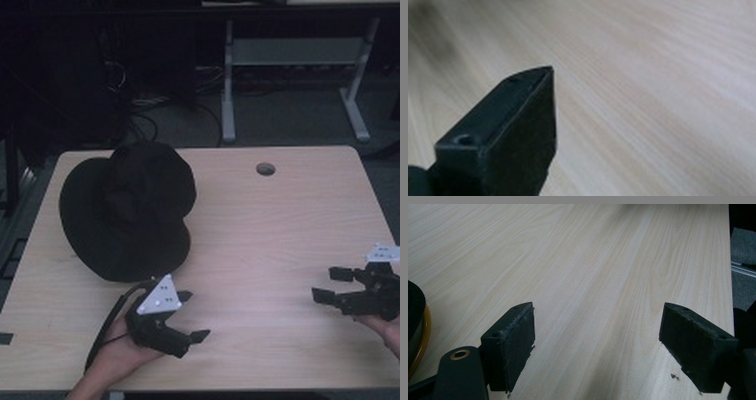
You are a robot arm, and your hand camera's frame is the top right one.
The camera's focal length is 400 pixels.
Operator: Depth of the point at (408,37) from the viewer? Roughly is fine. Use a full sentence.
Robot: From where the picture was taken, the point at (408,37) is about 0.36 m away.
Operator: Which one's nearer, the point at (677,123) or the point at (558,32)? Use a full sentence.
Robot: Of the point at (677,123) and the point at (558,32), the one in front from the camera's view is the point at (677,123).
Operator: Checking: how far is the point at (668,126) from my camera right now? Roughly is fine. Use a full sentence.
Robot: The distance from the camera to the point at (668,126) is 0.19 m.
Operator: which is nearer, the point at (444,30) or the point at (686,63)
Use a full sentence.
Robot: For the point at (444,30) versus the point at (686,63), closer to the camera is the point at (686,63).
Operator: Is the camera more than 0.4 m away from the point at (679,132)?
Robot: no
